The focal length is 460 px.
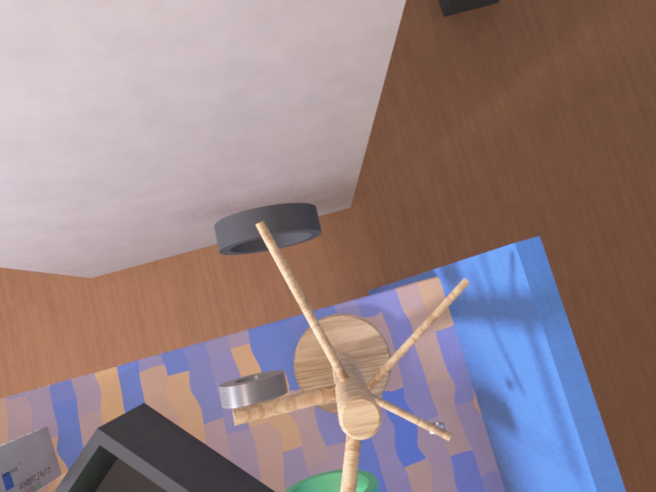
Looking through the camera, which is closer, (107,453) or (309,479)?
(309,479)

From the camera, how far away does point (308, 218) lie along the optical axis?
15.82 inches

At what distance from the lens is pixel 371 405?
294mm

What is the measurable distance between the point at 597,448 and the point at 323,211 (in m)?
1.209

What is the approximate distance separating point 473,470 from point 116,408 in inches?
17.52

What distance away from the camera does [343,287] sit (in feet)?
5.018

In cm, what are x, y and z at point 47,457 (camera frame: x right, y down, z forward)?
(-33.1, 24.9, 54.8)

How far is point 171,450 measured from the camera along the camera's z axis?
0.503 metres

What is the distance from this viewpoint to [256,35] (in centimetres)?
48.9

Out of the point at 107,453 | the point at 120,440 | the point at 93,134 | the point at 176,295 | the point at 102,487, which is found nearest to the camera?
the point at 120,440

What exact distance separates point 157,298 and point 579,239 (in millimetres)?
1415

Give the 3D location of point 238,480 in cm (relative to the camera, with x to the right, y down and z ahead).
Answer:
(-10.2, 26.8, 53.0)

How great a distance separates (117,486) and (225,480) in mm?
151

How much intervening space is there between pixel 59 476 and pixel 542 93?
1.711 m

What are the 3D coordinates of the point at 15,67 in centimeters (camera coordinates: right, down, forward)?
(-29.3, -16.7, 43.5)

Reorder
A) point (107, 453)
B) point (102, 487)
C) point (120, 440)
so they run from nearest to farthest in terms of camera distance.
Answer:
point (120, 440)
point (107, 453)
point (102, 487)

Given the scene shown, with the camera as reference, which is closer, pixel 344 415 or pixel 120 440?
pixel 344 415

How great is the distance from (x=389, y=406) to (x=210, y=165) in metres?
0.571

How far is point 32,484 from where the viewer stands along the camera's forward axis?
0.510 meters

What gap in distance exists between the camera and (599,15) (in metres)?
1.659

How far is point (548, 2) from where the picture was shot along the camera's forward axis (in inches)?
65.52

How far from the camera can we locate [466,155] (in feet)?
5.216

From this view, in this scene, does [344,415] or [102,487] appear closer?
[344,415]
